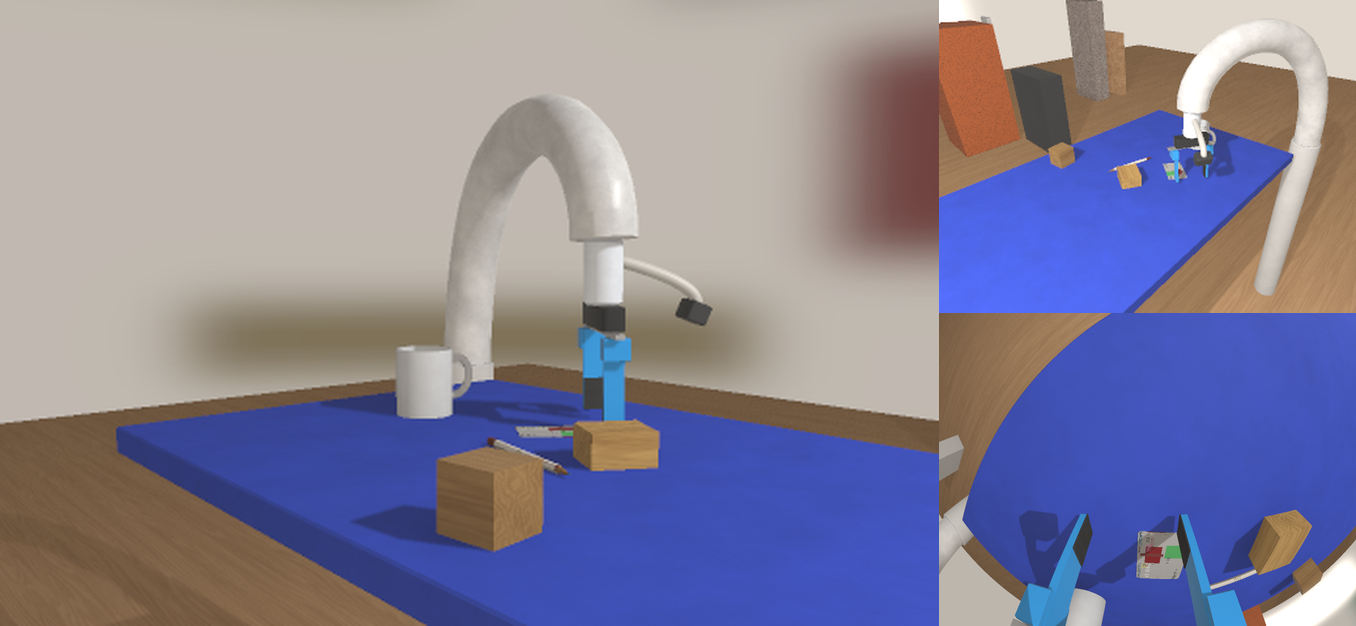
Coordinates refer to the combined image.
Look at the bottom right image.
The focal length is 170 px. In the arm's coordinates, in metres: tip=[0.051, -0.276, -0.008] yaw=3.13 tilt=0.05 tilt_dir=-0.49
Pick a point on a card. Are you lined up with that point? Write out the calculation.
Card: at (1158, 555)
Spot straight below the gripper: (1134, 517)
Offset right in the picture ≈ 0.024 m
Offset up in the picture ≈ -0.053 m
Picture right, in the arm's axes = (cos(yaw), sin(yaw)) = (cos(3.13), sin(3.13)) = (-1.000, 0.012)
Picture up, in the arm's axes = (-sin(yaw), cos(yaw)) = (-0.012, -1.000)
Move = offset right × picture right + offset up × picture up = 0.024 × (-1.000, 0.012) + (-0.053) × (-0.012, -1.000) = (-0.023, 0.053) m
Target = tip + move = (0.051, -0.276) + (-0.023, 0.053) = (0.028, -0.223) m
Distance to move = √((-0.023)² + 0.053²) = 0.058 m
Lined up (within 0.02 m)? 0.058 ≥ 0.02, so no
